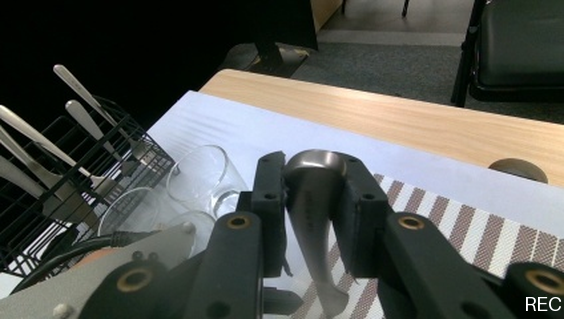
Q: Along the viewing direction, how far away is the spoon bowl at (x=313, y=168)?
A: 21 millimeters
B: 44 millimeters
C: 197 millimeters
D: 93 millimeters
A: D
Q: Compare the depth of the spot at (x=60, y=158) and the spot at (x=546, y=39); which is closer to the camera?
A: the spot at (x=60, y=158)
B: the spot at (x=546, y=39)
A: A
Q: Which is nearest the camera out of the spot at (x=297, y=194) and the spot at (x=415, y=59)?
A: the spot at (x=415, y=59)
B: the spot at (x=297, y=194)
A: B
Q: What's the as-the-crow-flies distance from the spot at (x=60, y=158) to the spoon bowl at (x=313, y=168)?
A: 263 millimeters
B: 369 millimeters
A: B
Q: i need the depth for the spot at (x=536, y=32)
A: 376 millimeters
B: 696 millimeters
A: B
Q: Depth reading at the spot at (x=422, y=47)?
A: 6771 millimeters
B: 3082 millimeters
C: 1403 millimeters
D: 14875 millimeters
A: C
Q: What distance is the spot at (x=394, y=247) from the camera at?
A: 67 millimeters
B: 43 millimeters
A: A
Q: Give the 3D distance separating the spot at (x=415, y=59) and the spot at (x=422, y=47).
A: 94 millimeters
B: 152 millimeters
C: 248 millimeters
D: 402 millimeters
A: A
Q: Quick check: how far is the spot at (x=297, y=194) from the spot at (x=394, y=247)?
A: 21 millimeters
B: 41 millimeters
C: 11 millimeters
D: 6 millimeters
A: B
